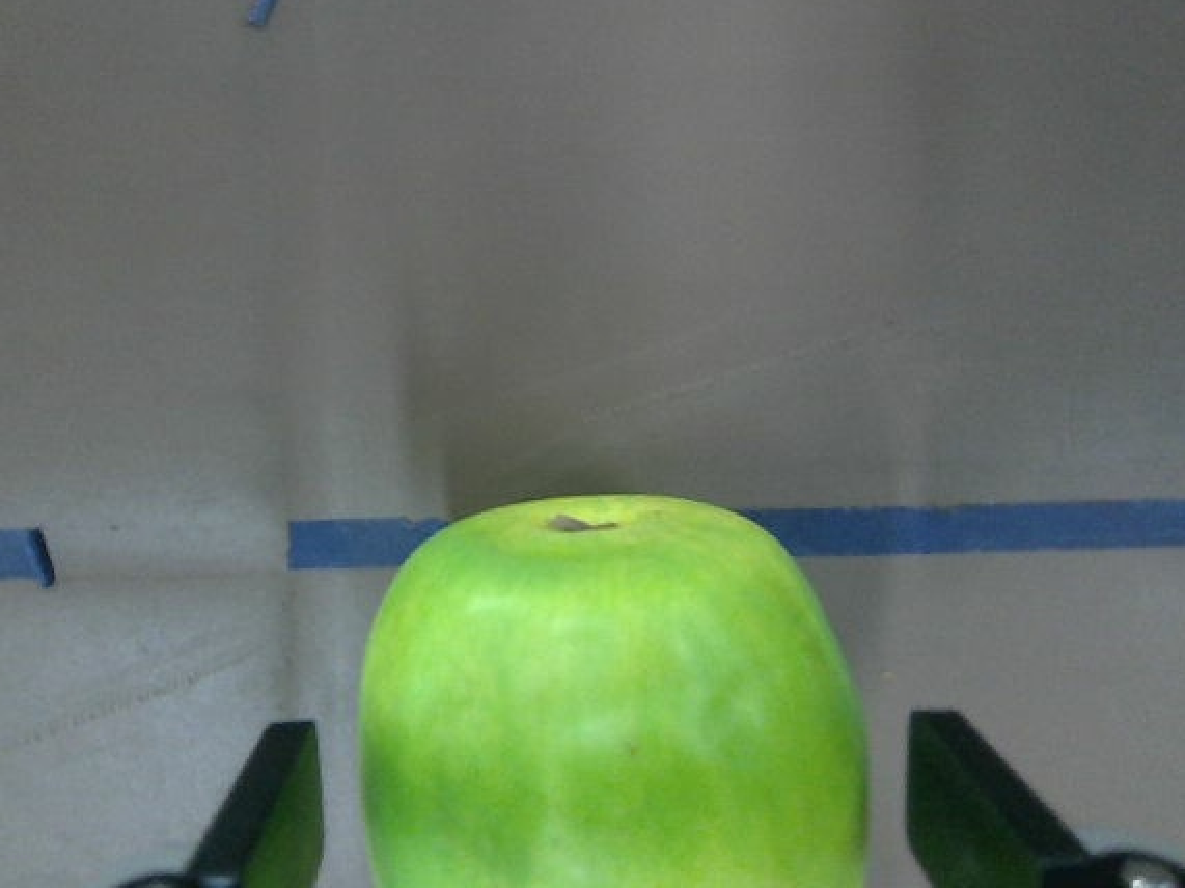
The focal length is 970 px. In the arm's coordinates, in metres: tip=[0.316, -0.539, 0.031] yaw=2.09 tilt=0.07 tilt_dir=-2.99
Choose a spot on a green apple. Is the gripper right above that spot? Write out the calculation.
Green apple: pixel (611, 700)
Going straight down, the gripper lands at: (606, 737)
Error right in the image ~ -0.001 m
Error up in the image ~ 0.016 m
Image right, in the arm's axes = (cos(yaw), sin(yaw)) = (cos(2.09), sin(2.09)) = (-0.496, 0.868)
Image up, in the arm's axes = (-sin(yaw), cos(yaw)) = (-0.868, -0.496)
Move = error right * image right + error up * image up = -0.001 * (-0.496, 0.868) + 0.016 * (-0.868, -0.496) = (-0.013, -0.009) m
Target = tip + move = (0.316, -0.539) + (-0.013, -0.009) = (0.303, -0.548) m
Distance to move = sqrt((-0.013)**2 + (-0.009)**2) = 0.016 m
Lined up (within 0.02 m)? 0.016 < 0.02, so yes
